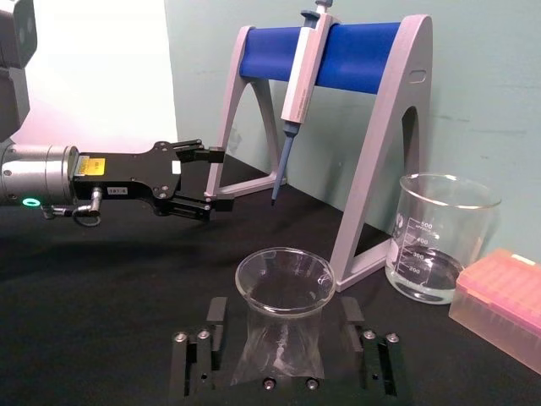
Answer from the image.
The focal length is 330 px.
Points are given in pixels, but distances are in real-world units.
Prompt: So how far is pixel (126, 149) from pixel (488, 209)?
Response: About 956 millimetres.

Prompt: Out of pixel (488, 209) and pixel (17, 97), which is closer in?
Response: Pixel (17, 97).

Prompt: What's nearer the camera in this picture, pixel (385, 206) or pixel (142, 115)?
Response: Pixel (385, 206).

